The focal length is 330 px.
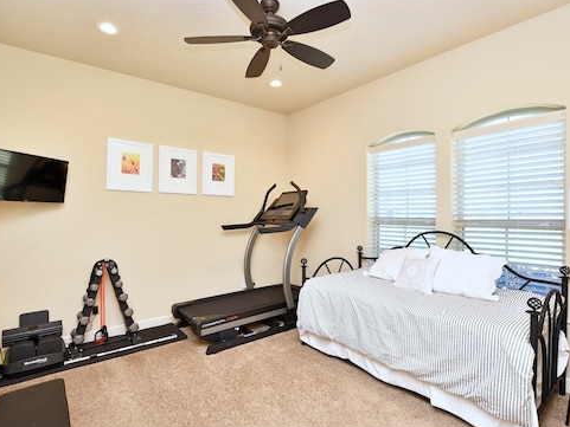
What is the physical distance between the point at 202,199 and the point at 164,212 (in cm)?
51

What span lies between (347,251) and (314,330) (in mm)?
1414

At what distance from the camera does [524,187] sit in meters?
2.78

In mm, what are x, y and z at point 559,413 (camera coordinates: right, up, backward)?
(1843, -1343, -2180)

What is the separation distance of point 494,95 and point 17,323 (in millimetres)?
4829

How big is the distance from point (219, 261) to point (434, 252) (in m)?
2.68

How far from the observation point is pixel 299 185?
503cm

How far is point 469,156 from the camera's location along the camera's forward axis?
10.3 feet

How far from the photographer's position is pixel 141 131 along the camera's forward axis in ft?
12.7

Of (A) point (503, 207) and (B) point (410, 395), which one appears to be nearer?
(B) point (410, 395)

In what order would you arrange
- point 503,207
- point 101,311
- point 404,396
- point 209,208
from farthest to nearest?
point 209,208
point 101,311
point 503,207
point 404,396

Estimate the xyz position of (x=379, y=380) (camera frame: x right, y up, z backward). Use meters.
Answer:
(0.76, -1.34, -2.63)

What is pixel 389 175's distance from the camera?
3893mm

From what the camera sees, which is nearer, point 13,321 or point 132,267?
point 13,321

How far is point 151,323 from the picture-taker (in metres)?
3.88

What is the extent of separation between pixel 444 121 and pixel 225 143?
269cm

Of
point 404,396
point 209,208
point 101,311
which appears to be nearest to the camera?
point 404,396

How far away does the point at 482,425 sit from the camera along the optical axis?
1990mm

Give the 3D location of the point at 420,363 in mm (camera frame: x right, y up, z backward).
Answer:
(936, -1043, -2275)

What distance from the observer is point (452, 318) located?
7.09ft

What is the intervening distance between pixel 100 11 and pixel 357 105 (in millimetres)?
2769

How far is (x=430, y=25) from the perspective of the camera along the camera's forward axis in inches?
108
